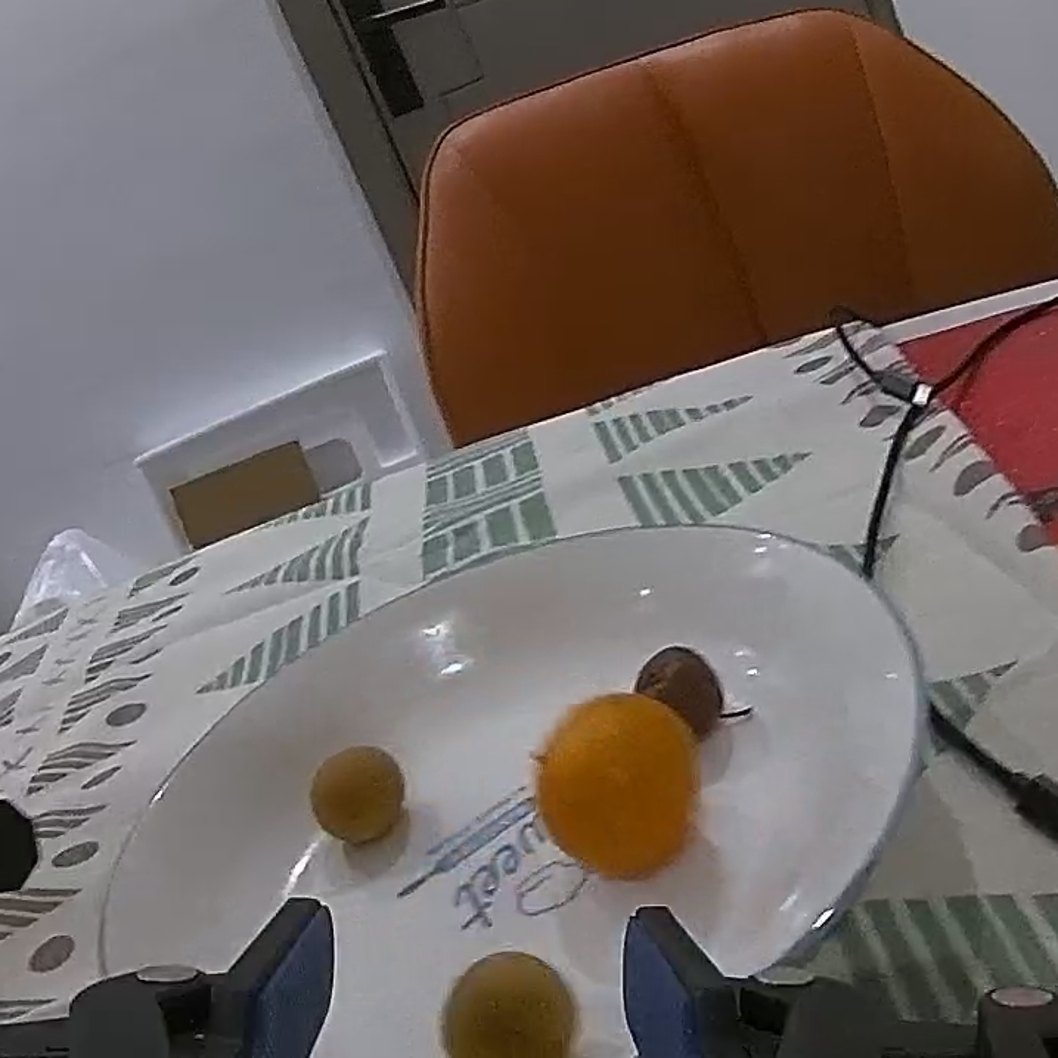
If the plate at <875, 709> were pushed sideways toward the image's nearest edge, would it go right or left?
Answer: Right.
Suppose I mirror this picture across its vertical axis. Would the plate at <875, 709> then appear on the left or right?
Answer: Left.
